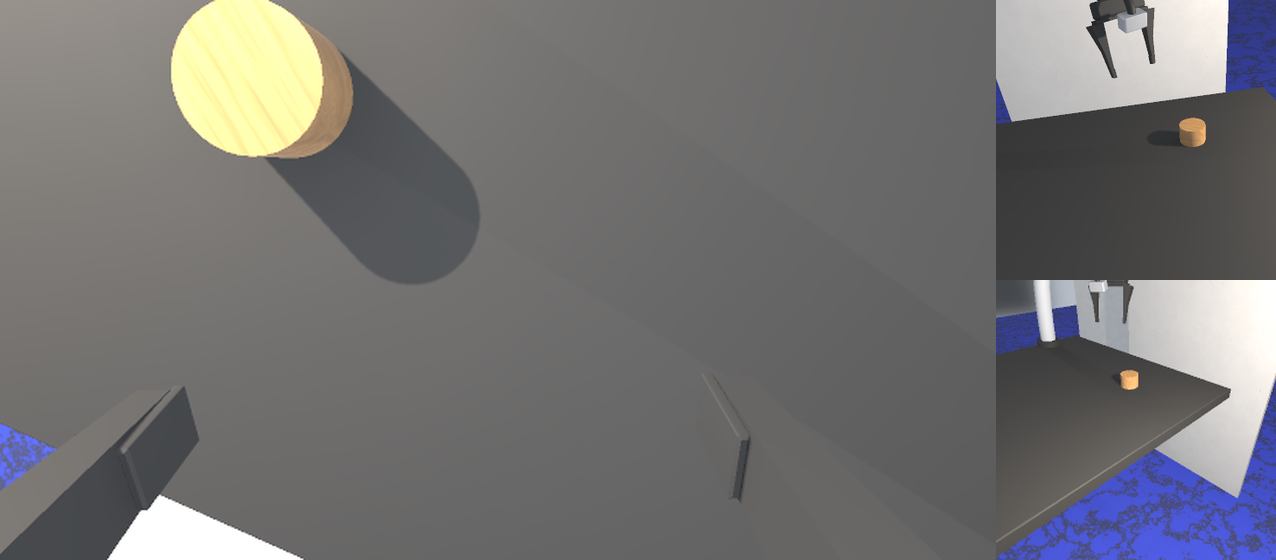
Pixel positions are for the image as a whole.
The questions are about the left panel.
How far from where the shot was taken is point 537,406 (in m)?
0.247

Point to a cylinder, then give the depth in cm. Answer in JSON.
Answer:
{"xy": [260, 80], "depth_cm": 19.2}

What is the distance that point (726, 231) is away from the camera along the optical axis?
230 mm

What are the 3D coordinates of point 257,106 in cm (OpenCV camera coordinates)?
(-7.8, -5.6, 19.4)

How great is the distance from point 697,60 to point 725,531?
0.193 meters

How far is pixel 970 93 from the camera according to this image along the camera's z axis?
21.8cm

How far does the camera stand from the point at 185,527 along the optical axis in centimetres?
67.4

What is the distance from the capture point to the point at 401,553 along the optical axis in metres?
0.261

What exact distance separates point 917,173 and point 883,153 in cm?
1.5

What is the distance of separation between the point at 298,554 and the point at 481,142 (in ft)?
0.643

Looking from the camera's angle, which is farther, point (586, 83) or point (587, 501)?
point (587, 501)

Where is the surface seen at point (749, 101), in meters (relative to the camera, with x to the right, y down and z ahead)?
(0.093, -0.066, 0.221)

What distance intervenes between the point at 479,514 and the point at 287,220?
5.82 inches

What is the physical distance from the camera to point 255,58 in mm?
191

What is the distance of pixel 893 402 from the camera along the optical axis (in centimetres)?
24.0

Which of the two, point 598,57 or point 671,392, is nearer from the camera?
point 598,57

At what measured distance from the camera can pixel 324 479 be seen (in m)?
0.256
